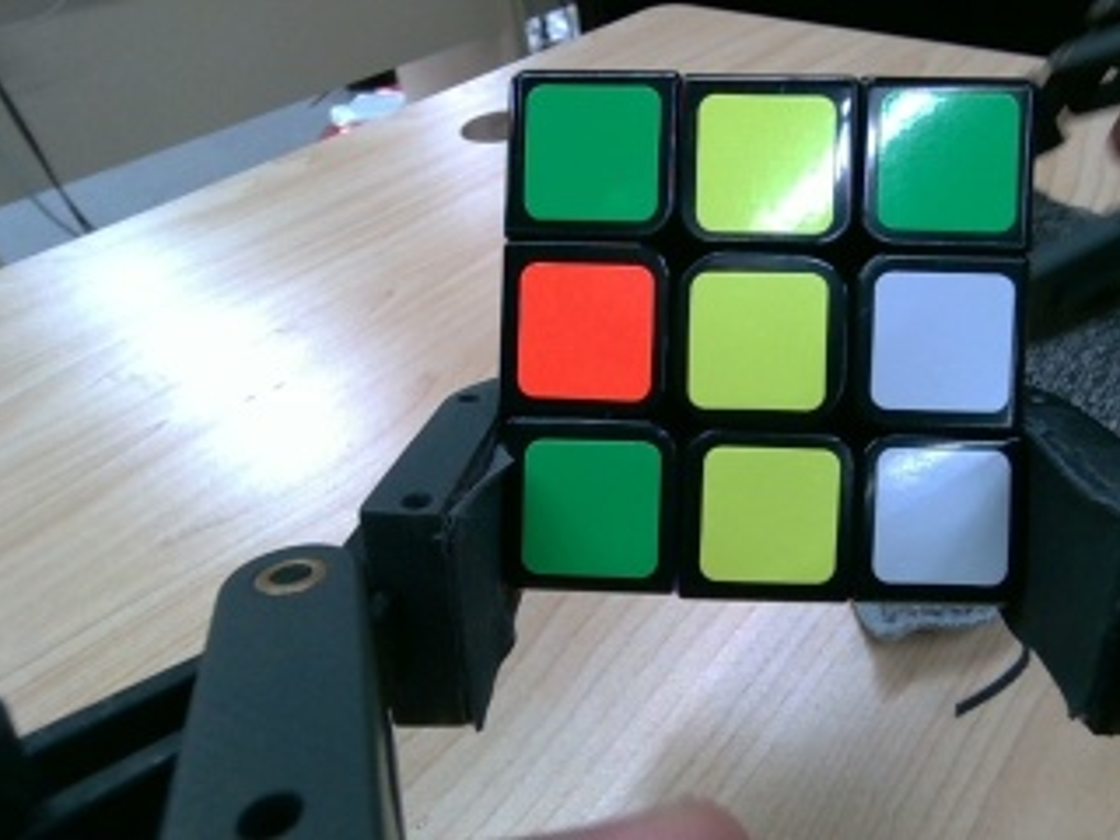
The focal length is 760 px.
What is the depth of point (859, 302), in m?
0.09
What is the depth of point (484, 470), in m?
0.08
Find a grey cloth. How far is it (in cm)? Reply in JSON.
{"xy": [1100, 362], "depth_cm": 24.5}
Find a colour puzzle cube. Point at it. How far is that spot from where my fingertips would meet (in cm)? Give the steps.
Where the fingertips would meet: at (738, 433), depth ≈ 11.2 cm
Colour puzzle cube: at (768, 257), depth ≈ 8.6 cm
Forward = object depth - fingertip depth = 8.6 - 11.2 = -2.6 cm
Right of the fingertips ≈ 0.1 cm
Down from the fingertips ≈ -2.0 cm
Distance = √(forward² + right² + down²) = √((-2.6)² + 0.1² + (-2.0)²) = 3.3 cm
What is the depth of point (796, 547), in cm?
8.5
